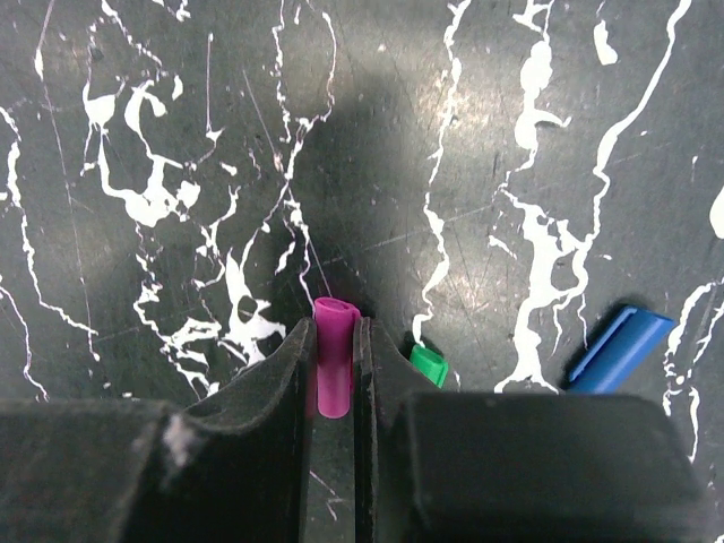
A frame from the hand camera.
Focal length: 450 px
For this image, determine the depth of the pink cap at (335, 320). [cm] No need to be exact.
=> ~14 centimeters
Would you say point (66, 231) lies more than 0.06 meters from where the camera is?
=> Yes
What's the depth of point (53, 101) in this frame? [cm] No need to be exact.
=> ~13 centimeters
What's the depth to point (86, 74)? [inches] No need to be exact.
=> ~5 inches
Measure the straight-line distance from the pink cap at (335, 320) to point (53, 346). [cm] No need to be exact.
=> ~10 centimeters
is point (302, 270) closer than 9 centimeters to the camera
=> No
